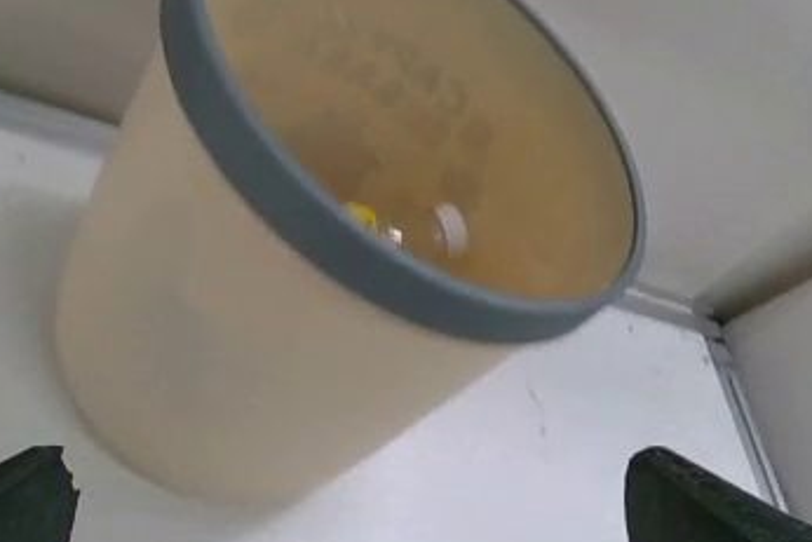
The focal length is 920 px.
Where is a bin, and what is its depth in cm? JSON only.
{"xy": [367, 188], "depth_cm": 57.0}
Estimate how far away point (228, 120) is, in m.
0.320
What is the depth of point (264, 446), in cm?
44.2
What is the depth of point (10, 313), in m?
0.509
